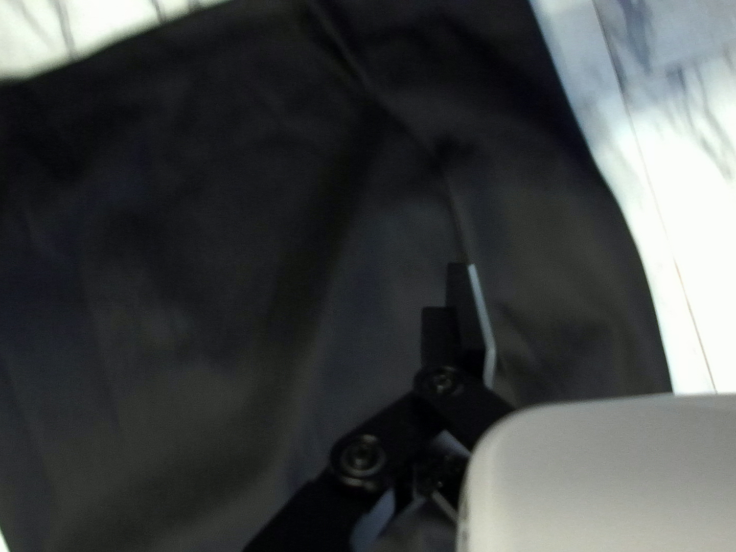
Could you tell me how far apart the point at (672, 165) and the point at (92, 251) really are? 0.275 meters.
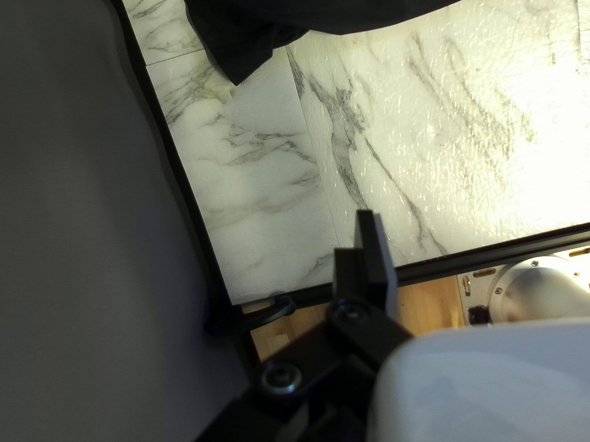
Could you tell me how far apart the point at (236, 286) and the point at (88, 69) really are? 0.296 meters.
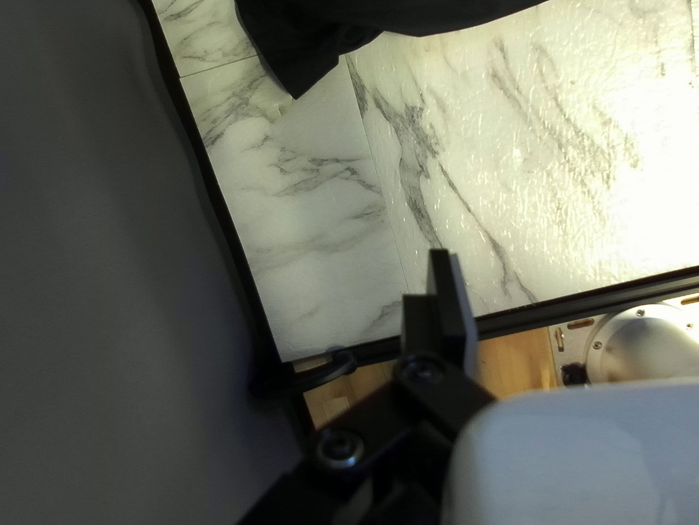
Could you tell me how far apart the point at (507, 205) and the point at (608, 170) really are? 0.101 meters.
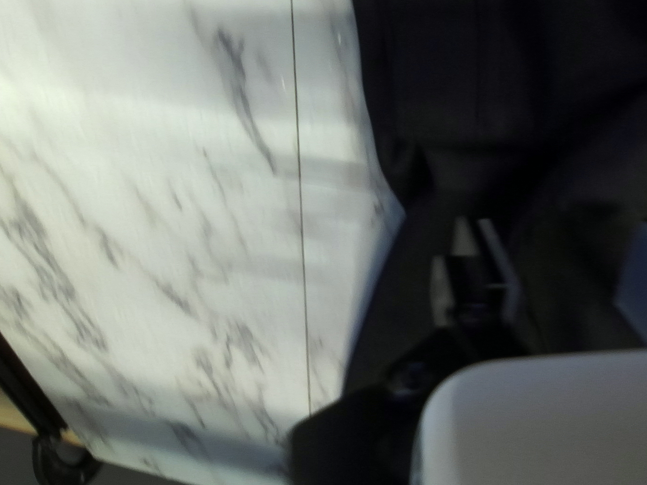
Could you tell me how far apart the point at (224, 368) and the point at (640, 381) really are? 0.348 meters.
